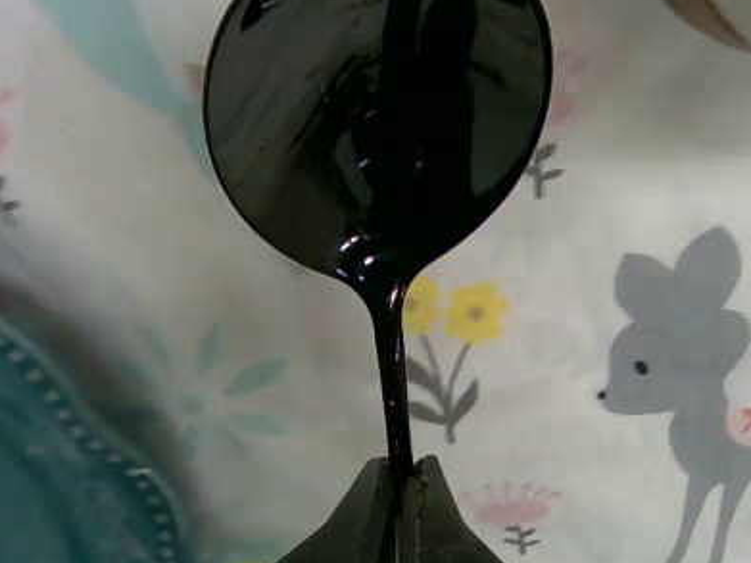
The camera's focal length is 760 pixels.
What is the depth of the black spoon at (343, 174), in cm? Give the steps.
Actual size: about 4.1 cm
Edge pixels: (205, 122), (476, 225)
Apparent size = sqrt((476 - 205)^2 + (225 - 122)^2) = 290 px
Depth = focal length * actual size / apparent size = 760 * 4.1 / 290 = 10.7 cm
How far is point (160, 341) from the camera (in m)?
0.163
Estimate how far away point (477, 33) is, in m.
0.102
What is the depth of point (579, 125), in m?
0.144
